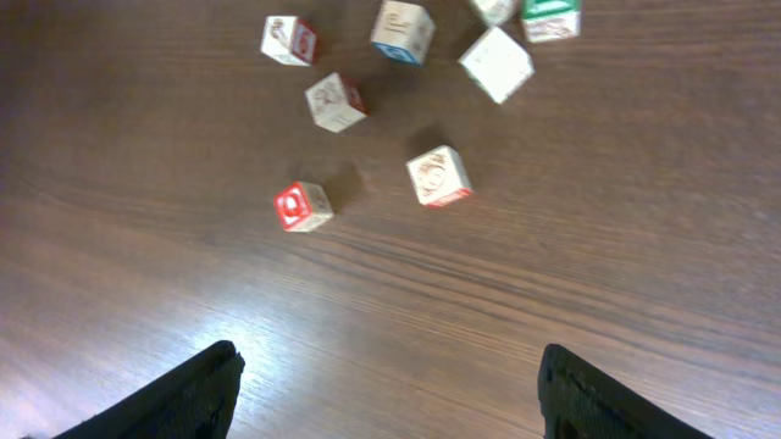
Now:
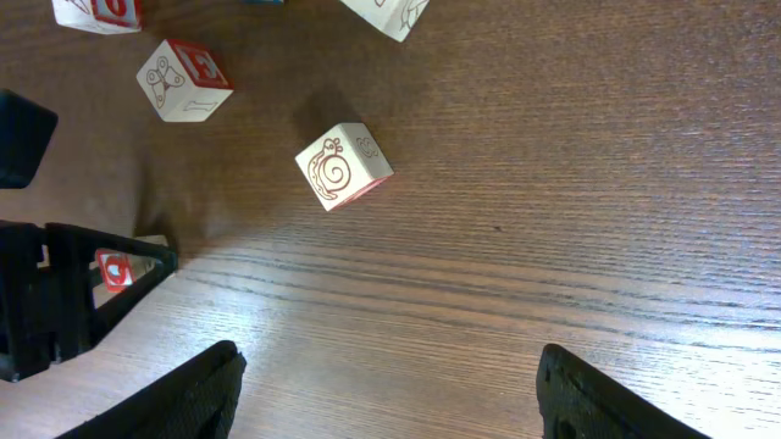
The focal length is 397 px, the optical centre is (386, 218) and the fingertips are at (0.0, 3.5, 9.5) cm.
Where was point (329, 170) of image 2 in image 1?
[430, 175]
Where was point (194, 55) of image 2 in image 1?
[349, 86]
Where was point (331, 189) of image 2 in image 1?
[428, 188]
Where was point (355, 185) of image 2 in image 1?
[447, 190]
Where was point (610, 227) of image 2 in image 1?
[629, 257]
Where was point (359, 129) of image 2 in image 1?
[456, 154]
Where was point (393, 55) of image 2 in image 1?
[489, 112]
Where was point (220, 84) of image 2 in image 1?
[360, 108]
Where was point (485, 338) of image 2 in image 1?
[516, 332]
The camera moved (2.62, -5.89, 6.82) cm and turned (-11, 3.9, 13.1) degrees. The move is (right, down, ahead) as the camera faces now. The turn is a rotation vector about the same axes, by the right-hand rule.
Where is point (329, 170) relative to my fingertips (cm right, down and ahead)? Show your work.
In image 1: (430, 175)
Lens distortion: small
Without the rotation = (430, 175) rotated by (11, -3.9, -13.1) degrees = (384, 90)
Parallax in y = 90 − 170 = -80 px
Pixels from centre = 90 − 218 = -128 px
Depth = (focal length × move down − pixels from centre × move ahead) ÷ parallax = (397 × (-5.89) − (-128) × 6.82) ÷ (-80) = (-2338.33 − (-872.96)) ÷ (-80) = -1465.37 ÷ (-80) = 18.3 cm
Right of the camera = (x − centre x) × depth ÷ focal length = (329 − 386) × 18.3 ÷ 397 = -2.6 cm
Down from the camera = (y − centre y) × depth ÷ focal length = (170 − 218) × 18.3 ÷ 397 = -2.2 cm
Offset = (right, down, depth) − fingertips = (-2.6, -2.2, 18.3) − (0.0, 3.5, 9.5) = (-2.6, -5.7, 8.8) cm
Is that point where the fingertips would close? no
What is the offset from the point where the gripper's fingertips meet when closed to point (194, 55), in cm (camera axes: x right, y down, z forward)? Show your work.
In image 1: (349, 86)
Lens distortion: small
Without the rotation = (349, 86) rotated by (11, -3.9, -13.1) degrees = (276, 10)
Parallax in x = 276 − 194 = 82 px
Pixels from centre = 276 − 386 = -110 px
Depth = (focal length × move right − pixels from centre × move ahead) ÷ parallax = (397 × 2.62 − (-110) × 6.82) ÷ 82 = (1040.14 − (-750.2)) ÷ 82 = 1790.34 ÷ 82 = 21.8 cm
Right of the camera ≈ -10.7 cm
Down from the camera ≈ -9.0 cm
Offset = (right, down, depth) − fingertips = (-10.7, -9.0, 21.8) − (0.0, 3.5, 9.5) = (-10.7, -12.5, 12.3) cm
Is that point where the fingertips would close? no
